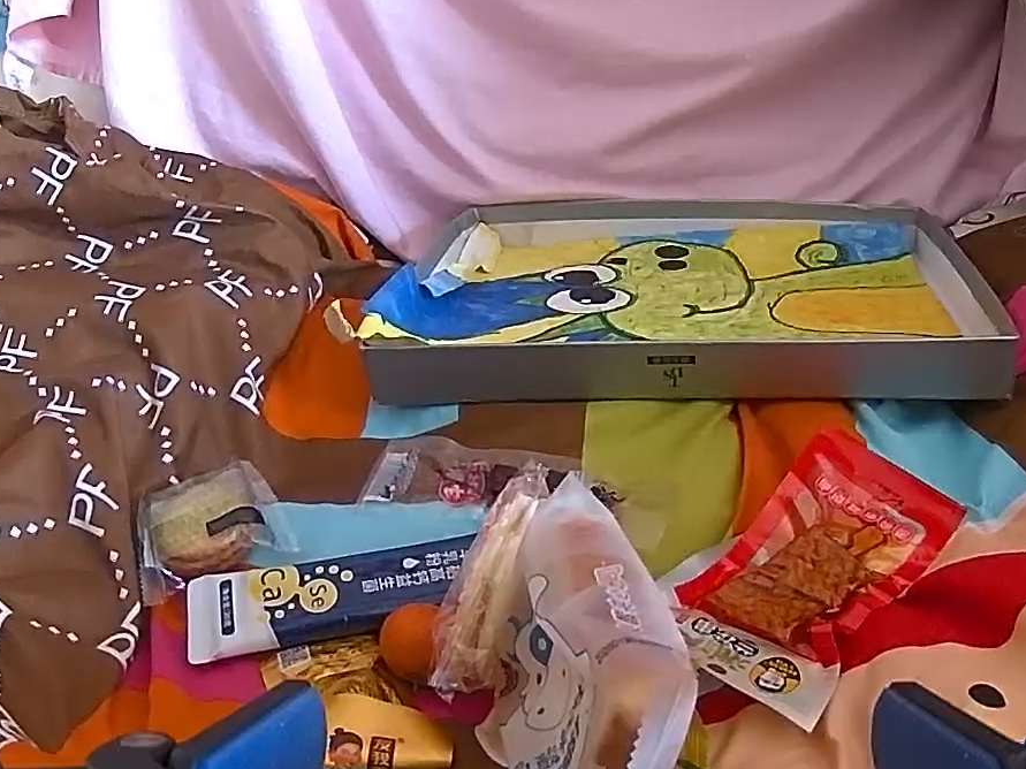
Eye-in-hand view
**Question:** If the yellow sachet located at (x=362, y=721) were in the middle of the frame, which direction, left or right, would the camera turn to put the red spicy-strip packet located at (x=822, y=548) there instead?
**Answer:** Right

**Question:** Suppose the yellow sachet located at (x=362, y=721) stays put and the red spicy-strip packet located at (x=822, y=548) is blown toward it. Would the red spicy-strip packet located at (x=822, y=548) drift to the right in the photo?
**Answer:** No

